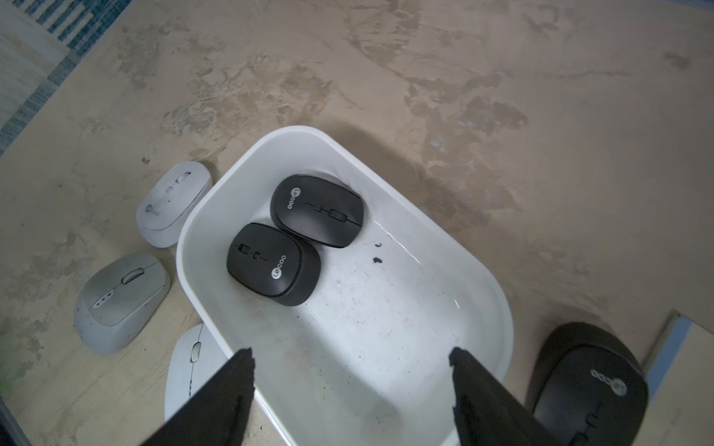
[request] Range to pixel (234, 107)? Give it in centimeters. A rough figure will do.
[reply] 33 cm
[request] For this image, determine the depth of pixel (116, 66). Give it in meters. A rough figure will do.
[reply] 0.39 m
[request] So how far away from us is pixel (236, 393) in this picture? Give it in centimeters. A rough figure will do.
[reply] 8 cm
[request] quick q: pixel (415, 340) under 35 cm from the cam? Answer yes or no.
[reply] yes
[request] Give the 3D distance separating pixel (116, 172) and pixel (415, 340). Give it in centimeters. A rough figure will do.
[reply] 42 cm
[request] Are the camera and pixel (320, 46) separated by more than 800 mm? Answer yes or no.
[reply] no
